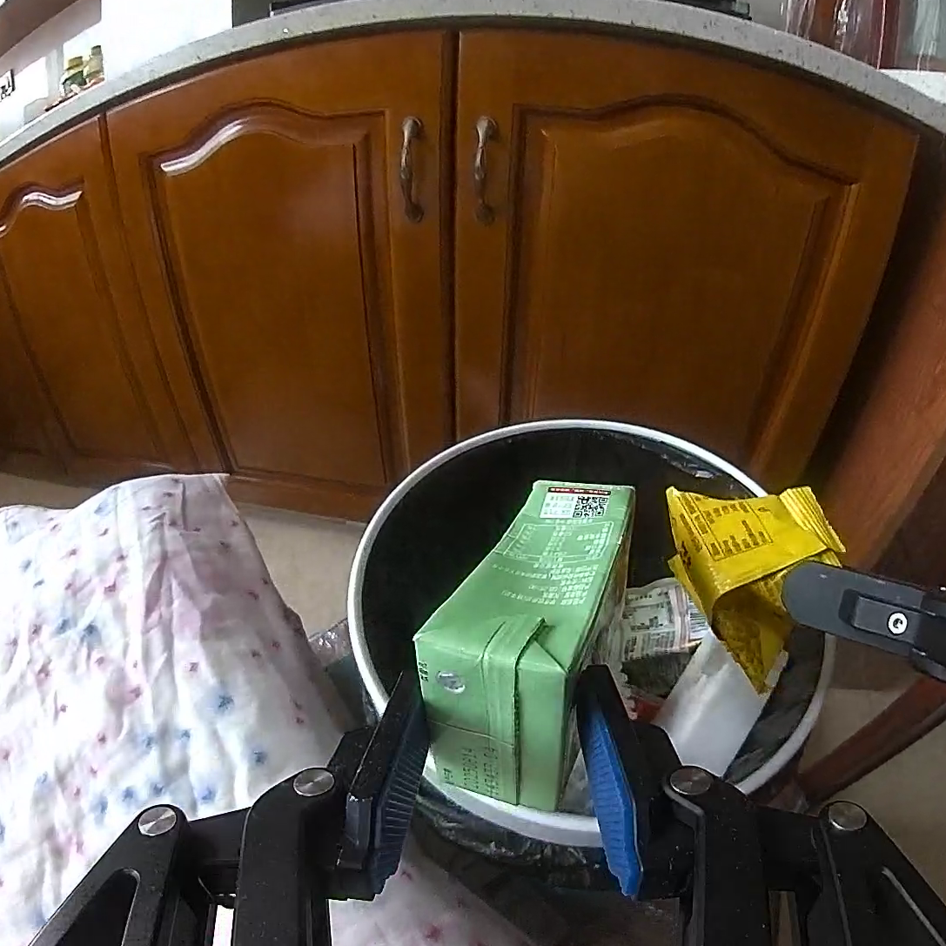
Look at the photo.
Measured across, the green carton comes to 3.2 centimetres.
The direct distance between the green carton at (504, 648) and the yellow packet at (735, 550) works out to 8.9 centimetres.
The camera is separated from the yellow packet by 15.1 centimetres.
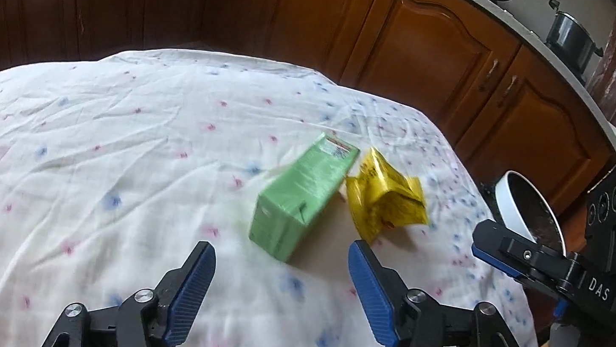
The direct distance between the yellow packet at (385, 198) and the green carton at (288, 206) works out to 7.5 centimetres.
The camera is separated from the green carton by 13.5 centimetres.
